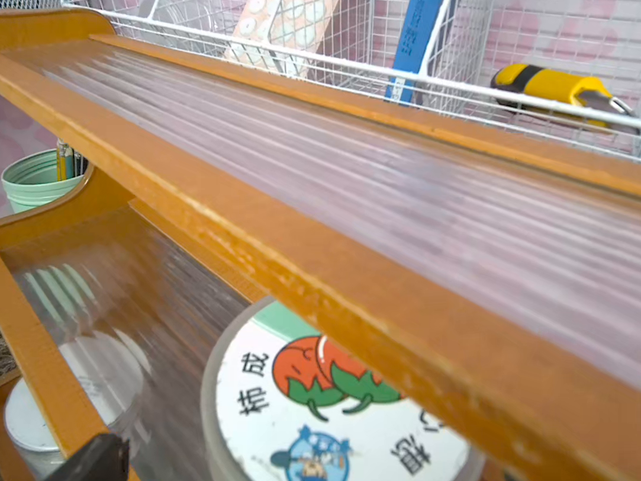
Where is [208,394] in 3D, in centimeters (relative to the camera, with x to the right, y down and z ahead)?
(-3.3, 4.2, 11.7)

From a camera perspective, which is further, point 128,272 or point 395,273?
point 128,272

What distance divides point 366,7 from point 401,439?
1.064 ft

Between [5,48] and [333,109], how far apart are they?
24.9 centimetres

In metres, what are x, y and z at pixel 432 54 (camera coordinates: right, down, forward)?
(0.057, -0.089, 0.204)

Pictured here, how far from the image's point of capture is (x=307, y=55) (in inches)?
8.81

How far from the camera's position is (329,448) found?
10.2cm

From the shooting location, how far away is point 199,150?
5.12 inches

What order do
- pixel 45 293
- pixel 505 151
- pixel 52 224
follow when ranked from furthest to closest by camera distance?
pixel 52 224, pixel 45 293, pixel 505 151

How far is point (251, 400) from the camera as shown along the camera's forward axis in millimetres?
112

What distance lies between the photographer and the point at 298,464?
0.325 ft

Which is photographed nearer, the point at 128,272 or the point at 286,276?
the point at 286,276

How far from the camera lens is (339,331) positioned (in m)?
0.067

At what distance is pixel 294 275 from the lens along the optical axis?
0.072 metres

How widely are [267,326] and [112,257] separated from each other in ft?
0.743

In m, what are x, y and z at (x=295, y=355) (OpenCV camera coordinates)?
(-0.008, 0.033, 0.125)

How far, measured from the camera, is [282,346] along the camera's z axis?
0.128m

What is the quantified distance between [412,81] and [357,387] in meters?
0.152

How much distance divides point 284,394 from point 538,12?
1.103 feet

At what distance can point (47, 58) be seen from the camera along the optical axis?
0.241m

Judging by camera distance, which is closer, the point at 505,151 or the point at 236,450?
the point at 236,450

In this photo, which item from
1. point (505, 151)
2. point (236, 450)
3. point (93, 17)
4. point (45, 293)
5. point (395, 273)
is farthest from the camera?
point (93, 17)
